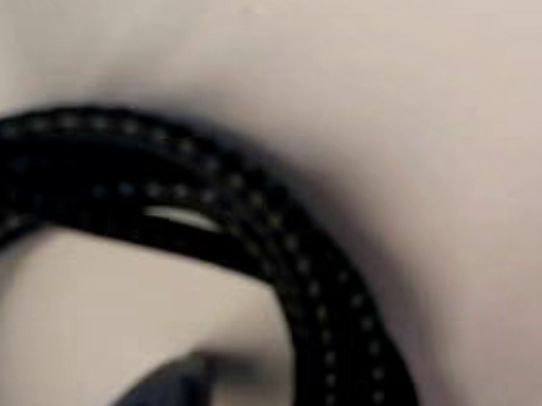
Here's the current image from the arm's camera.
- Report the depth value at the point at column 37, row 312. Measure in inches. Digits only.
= 6.8
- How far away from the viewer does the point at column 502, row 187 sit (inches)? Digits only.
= 6.5
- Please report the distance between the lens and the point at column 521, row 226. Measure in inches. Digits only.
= 6.5
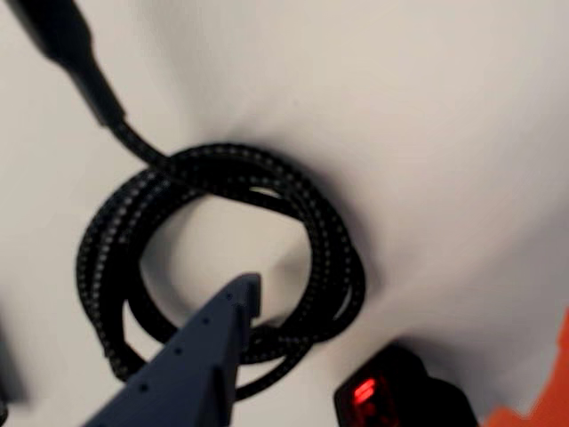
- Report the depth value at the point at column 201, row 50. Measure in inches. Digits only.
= 6.7
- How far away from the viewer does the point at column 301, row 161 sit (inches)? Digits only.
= 6.9
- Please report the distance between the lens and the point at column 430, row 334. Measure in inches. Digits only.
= 7.4
